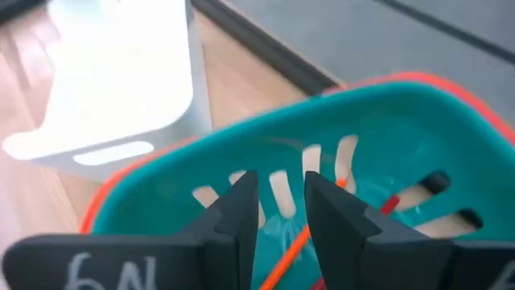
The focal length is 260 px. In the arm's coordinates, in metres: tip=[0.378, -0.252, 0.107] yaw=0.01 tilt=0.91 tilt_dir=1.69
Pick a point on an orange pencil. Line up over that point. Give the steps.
Orange pencil: at (294, 246)
Going straight down, the gripper lands at: (292, 240)
Error right in the image ≈ 0.002 m
Error up in the image ≈ -0.004 m
Image right, in the arm's axes = (cos(yaw), sin(yaw)) = (cos(0.01), sin(0.01)) = (1.000, 0.010)
Image up, in the arm's axes = (-sin(yaw), cos(yaw)) = (-0.010, 1.000)
Move = error right × image right + error up × image up = 0.002 × (1.000, 0.010) + (-0.004) × (-0.010, 1.000) = (0.002, -0.004) m
Goal = tip + move = (0.378, -0.252) + (0.002, -0.004) = (0.380, -0.256) m
Length of the move = √(0.002² + (-0.004)²) = 0.004 m
Lined up to begin with (within 0.02 m)? 0.004 < 0.02, so yes
